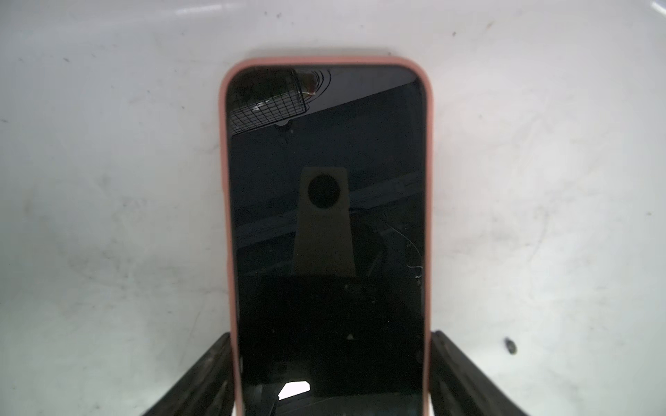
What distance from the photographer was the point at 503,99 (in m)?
0.09

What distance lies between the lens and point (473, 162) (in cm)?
8.9

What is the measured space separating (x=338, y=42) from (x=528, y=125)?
0.08 metres

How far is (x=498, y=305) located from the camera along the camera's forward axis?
0.314 ft

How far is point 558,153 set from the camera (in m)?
0.09

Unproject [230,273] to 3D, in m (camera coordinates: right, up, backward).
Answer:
(-0.035, -0.021, -0.082)

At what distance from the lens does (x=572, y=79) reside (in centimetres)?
8.6

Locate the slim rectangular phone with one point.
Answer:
[326,231]

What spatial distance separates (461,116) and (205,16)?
95 mm

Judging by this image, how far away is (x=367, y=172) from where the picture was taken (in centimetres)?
8.1

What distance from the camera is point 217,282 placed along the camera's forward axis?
89mm

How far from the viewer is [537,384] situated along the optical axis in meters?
0.10

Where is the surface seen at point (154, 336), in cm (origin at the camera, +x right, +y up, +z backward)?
(-6.9, -4.6, -9.0)

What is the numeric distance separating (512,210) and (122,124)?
0.485ft
